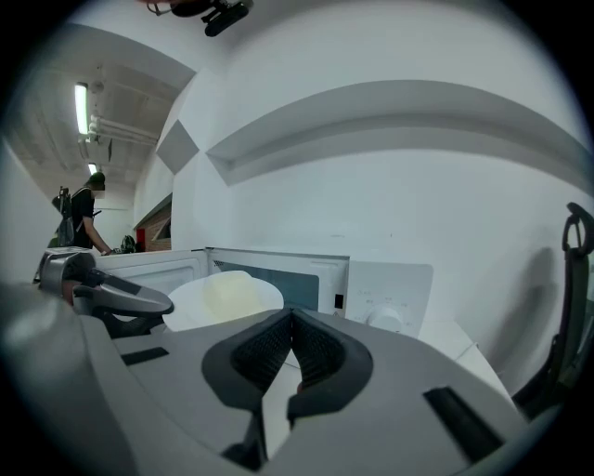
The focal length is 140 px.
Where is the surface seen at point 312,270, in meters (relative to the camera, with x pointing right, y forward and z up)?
(0.024, 0.205, -0.048)

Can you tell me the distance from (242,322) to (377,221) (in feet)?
1.50

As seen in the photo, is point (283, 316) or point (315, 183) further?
point (315, 183)

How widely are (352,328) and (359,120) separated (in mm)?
632

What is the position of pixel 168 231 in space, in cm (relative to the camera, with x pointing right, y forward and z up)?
(-99.6, 87.1, 5.1)

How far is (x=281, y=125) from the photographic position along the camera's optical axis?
47.2cm

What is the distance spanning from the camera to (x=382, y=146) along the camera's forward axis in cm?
38.7

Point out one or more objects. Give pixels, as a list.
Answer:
- plate (200, 302)

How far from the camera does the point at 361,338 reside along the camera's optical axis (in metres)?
0.06

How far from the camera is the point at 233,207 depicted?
0.70m

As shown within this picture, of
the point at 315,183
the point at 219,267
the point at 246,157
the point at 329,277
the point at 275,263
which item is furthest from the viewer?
the point at 246,157

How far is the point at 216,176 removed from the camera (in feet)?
2.17

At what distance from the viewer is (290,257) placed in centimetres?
22.1

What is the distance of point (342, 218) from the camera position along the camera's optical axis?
0.47 metres

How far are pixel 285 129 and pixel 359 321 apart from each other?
0.66 meters

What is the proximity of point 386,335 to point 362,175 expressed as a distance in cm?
48.3

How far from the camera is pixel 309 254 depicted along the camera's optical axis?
0.21 m

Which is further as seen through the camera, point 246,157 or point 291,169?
point 246,157
